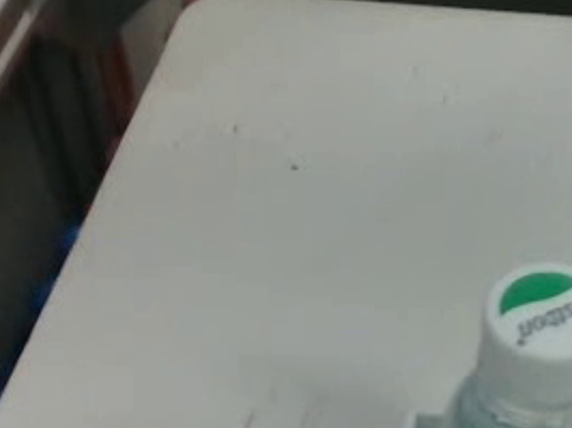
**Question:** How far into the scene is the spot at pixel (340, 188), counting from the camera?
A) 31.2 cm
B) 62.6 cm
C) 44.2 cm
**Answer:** B)

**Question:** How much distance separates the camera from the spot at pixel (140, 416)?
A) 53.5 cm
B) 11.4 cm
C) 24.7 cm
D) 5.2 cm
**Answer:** A)

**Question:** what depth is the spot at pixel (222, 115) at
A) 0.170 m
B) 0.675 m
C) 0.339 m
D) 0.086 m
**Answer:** B)

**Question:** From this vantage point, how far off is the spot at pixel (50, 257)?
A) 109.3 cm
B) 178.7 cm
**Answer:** A)

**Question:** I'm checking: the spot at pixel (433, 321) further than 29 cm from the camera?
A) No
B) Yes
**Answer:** B)

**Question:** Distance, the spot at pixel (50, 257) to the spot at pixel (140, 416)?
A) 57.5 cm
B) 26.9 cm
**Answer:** A)

